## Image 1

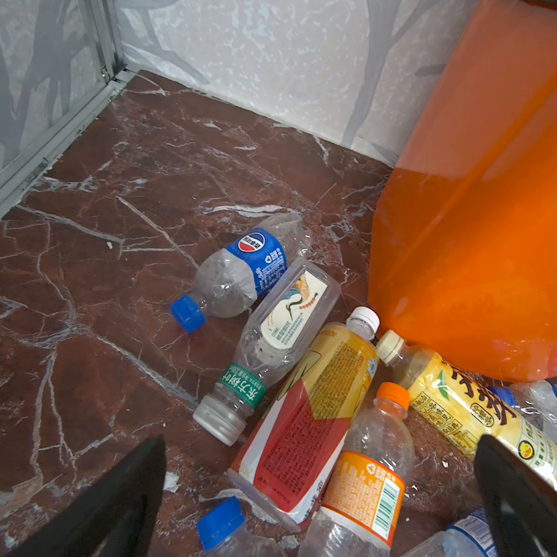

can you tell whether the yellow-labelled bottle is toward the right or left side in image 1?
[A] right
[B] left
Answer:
A
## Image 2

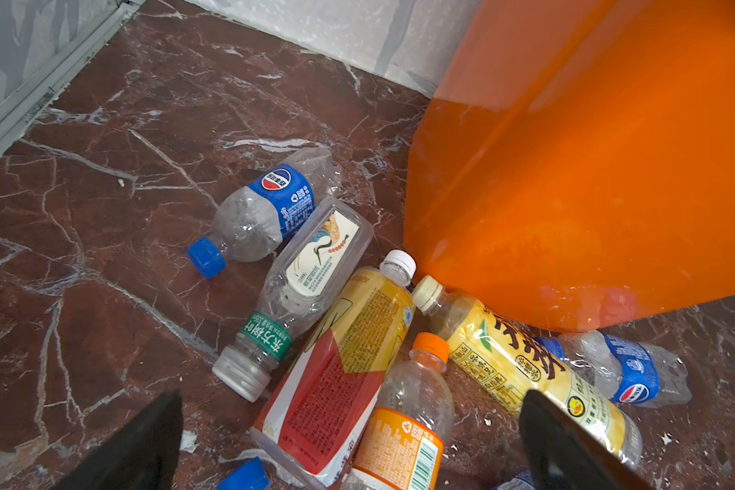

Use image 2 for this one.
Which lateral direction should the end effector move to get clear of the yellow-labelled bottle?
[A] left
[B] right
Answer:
A
